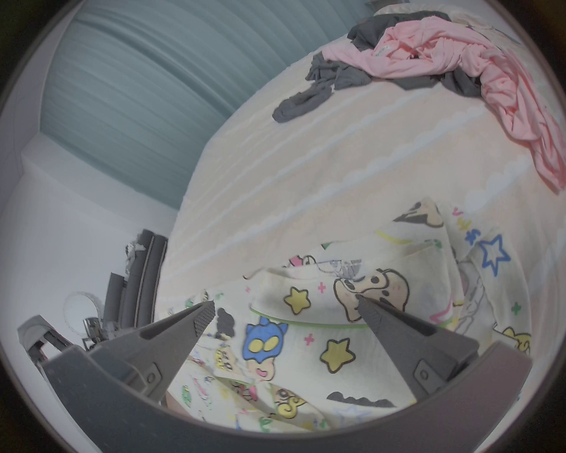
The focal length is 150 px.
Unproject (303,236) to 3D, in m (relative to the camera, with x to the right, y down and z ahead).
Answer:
(0.021, 0.009, 0.156)

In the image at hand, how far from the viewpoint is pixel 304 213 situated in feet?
0.54

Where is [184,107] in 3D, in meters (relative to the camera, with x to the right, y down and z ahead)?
(-0.877, -1.073, 0.996)

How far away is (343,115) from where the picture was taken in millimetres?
188

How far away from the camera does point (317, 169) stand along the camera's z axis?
179 mm

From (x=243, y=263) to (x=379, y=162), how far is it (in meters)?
0.20

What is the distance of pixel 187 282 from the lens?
29.9 centimetres

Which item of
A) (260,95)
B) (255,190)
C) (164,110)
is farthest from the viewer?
(164,110)

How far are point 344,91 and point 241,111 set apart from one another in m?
0.77

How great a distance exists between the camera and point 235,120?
69.1cm

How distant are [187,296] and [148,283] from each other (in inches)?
67.78

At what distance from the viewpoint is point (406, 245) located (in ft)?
0.29

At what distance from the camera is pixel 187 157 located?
1.43 metres

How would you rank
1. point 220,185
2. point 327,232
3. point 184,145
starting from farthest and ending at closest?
point 184,145 > point 220,185 > point 327,232

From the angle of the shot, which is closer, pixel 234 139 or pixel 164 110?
pixel 234 139

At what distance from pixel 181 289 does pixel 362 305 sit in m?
0.39

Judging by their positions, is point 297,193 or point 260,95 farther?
point 260,95

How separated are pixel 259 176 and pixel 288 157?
62 millimetres

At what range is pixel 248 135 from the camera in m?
0.41

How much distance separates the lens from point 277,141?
27.5 cm

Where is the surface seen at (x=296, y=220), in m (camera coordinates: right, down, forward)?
(0.016, -0.007, 0.169)

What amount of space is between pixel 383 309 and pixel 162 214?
242.4 cm

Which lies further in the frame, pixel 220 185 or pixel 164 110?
pixel 164 110
